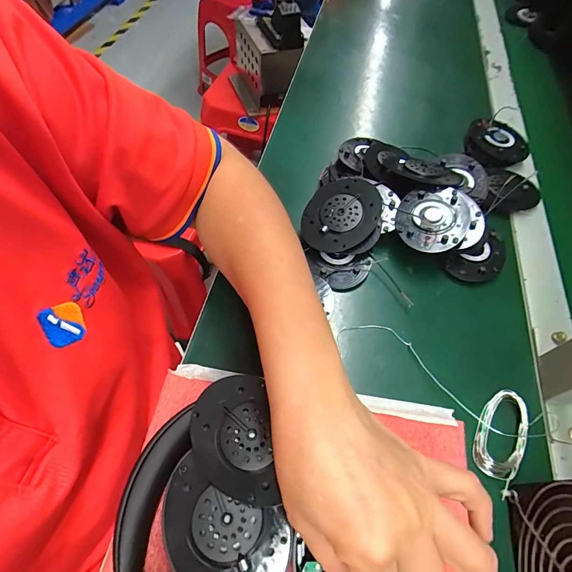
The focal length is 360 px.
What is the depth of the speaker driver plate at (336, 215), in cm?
36.0
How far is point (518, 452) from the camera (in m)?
0.270
